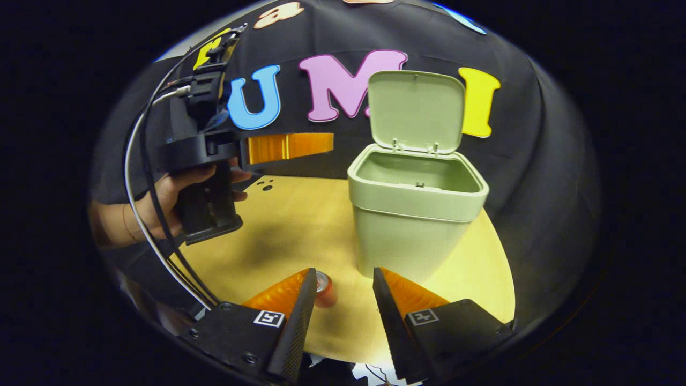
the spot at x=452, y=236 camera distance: 0.215 m.
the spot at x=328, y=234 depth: 0.515 m.
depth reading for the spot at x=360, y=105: 0.484 m.
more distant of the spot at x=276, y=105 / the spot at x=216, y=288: The spot at x=276, y=105.
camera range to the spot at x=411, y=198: 0.199 m.
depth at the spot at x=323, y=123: 0.566 m.
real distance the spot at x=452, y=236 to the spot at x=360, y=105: 0.497 m.
